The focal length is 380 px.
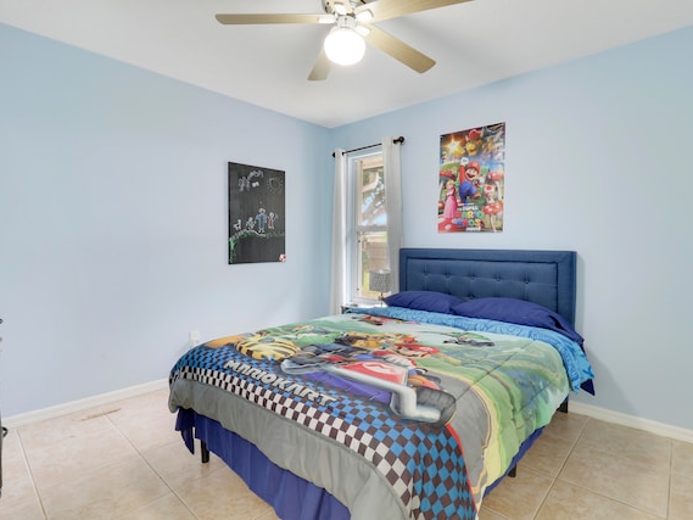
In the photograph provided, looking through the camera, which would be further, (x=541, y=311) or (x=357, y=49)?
(x=541, y=311)

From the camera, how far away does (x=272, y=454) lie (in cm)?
149

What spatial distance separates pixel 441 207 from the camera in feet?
11.4

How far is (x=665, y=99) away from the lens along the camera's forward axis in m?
2.38

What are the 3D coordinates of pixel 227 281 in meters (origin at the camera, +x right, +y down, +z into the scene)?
(-1.13, 0.21, 3.64)

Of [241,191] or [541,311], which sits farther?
[241,191]

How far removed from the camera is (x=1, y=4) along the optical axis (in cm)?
223

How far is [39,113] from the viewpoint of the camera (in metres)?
2.59

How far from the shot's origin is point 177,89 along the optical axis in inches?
126

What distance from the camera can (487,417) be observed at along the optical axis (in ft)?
4.86

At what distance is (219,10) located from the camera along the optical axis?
2217 millimetres

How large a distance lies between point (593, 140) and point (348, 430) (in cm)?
263

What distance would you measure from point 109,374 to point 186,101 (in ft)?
7.52

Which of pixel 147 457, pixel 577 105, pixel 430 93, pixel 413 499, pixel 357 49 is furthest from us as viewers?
pixel 430 93

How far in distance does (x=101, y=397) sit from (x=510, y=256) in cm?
333

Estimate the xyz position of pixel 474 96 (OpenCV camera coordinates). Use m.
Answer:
(1.10, -1.40, 3.24)

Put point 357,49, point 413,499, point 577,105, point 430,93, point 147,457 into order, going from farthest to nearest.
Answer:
1. point 430,93
2. point 577,105
3. point 147,457
4. point 357,49
5. point 413,499

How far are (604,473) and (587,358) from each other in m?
0.90

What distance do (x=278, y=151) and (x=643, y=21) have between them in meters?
3.06

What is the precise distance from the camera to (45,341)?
266 cm

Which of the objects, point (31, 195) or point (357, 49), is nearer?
point (357, 49)

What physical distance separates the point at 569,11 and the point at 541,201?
1.25m

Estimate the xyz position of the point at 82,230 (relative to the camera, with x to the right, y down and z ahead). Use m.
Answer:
(-1.90, -0.21, 2.77)
